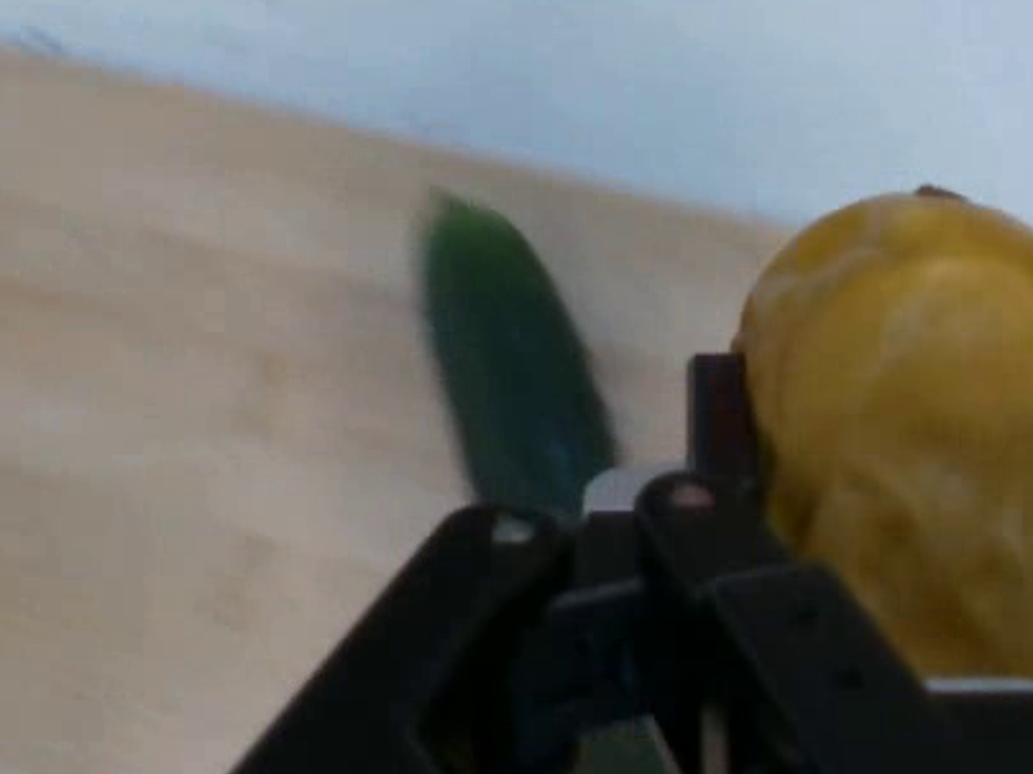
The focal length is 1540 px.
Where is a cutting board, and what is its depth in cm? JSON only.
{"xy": [131, 295], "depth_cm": 43.8}
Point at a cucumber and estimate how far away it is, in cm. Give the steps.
Position in the image: (512, 358)
Edges: (441, 379), (577, 334)
Span in pixels = √((577 − 441)² + (379 − 334)²) = 143 px
Actual span ≈ 3.7 cm
Depth = focal length × actual span ÷ span in pixels = 1540 × 3.7 ÷ 143 = 39.8 cm
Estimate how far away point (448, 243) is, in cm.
39.2
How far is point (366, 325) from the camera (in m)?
0.426
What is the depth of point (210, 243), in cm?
44.1
